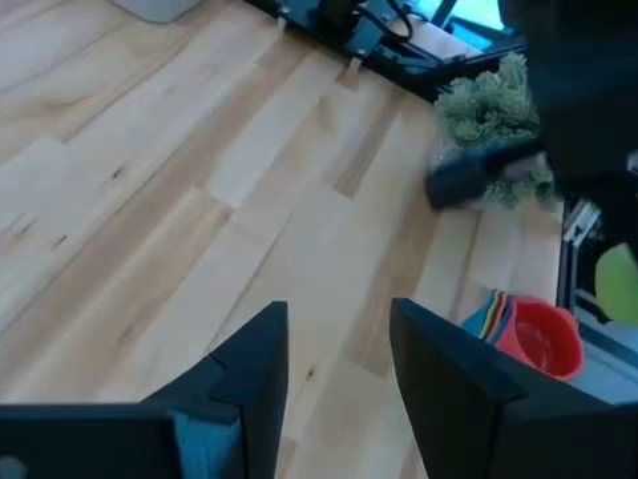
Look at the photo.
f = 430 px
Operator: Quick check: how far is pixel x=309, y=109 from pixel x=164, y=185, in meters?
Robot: About 0.200 m.
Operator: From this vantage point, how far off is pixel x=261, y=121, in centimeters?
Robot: About 46.0 cm.
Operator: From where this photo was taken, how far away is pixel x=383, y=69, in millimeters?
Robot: About 573 mm.
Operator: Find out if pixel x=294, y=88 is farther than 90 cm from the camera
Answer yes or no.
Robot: No.
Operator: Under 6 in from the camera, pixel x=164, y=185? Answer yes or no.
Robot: No.
